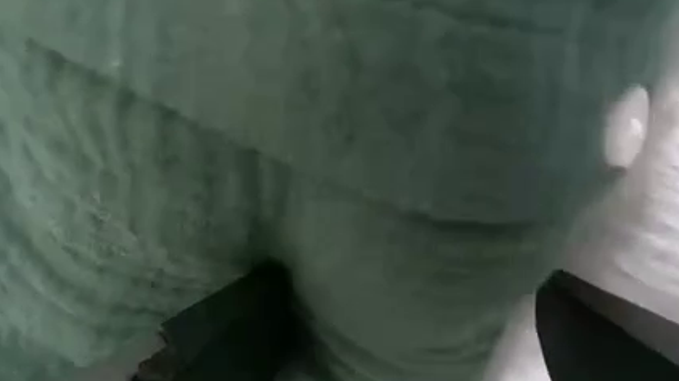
Seen from the camera, of the spot at x=12, y=185 and the spot at x=221, y=269 the further one is the spot at x=12, y=185.
The estimated depth of the spot at x=171, y=270 from the camera is 12 cm.
The camera is separated from the spot at x=74, y=139 by 12 cm.
The segment joining the spot at x=74, y=139 and the spot at x=171, y=270 has a length of 4 cm.
The spot at x=530, y=235 sits 10 cm from the camera.
Between the spot at x=427, y=53 and the spot at x=216, y=225, the more distant from the lens is the spot at x=216, y=225.
